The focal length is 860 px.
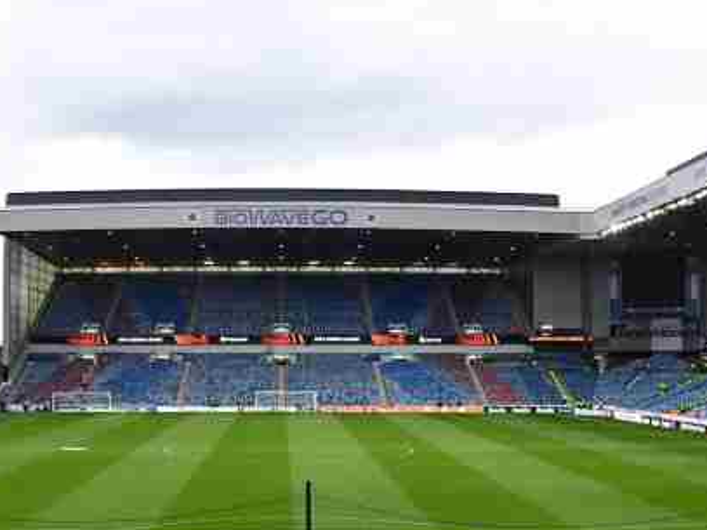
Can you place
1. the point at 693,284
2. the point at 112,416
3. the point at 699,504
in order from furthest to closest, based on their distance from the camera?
the point at 693,284
the point at 112,416
the point at 699,504

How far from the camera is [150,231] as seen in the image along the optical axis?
202 feet

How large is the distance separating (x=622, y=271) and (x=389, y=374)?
19.7 meters

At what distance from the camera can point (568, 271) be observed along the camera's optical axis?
6999 cm

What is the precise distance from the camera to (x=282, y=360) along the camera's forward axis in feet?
218

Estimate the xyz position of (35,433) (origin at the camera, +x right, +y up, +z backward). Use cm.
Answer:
(-1702, -886, -4440)

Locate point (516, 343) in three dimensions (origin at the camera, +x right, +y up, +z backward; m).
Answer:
(12.67, -6.16, -70.41)

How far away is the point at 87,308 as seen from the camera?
233 ft

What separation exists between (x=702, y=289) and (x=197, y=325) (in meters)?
38.8

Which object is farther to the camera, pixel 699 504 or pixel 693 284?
pixel 693 284

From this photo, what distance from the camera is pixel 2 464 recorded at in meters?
32.7

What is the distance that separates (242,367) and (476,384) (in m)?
17.6

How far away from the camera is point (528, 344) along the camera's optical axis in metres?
70.5

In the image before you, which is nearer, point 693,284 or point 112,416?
point 112,416

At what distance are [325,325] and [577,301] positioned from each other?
2018cm

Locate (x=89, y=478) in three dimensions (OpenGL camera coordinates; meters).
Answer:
(-9.42, -7.46, -29.71)

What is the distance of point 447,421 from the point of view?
174 feet

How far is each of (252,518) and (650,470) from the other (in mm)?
16754

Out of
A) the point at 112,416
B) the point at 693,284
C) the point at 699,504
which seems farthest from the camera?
the point at 693,284

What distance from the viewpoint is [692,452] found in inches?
1506

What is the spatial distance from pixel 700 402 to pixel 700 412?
264 cm

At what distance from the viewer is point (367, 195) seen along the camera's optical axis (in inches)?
2566

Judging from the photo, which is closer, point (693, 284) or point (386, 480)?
point (386, 480)
